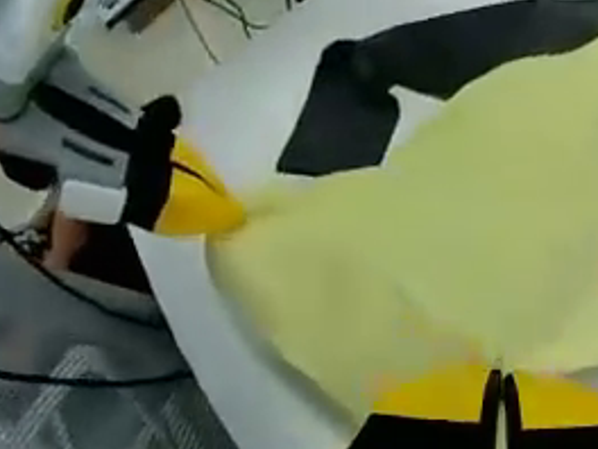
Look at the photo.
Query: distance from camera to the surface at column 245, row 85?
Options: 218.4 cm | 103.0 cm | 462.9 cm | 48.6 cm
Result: 48.6 cm
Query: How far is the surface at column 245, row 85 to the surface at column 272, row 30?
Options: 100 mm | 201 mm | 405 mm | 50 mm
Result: 100 mm
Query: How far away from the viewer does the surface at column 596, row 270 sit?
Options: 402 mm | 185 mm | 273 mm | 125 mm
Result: 185 mm
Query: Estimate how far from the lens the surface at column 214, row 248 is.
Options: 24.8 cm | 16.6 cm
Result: 24.8 cm
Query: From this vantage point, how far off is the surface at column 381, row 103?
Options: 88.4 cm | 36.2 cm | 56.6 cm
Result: 36.2 cm
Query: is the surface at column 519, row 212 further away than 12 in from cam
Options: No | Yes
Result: No
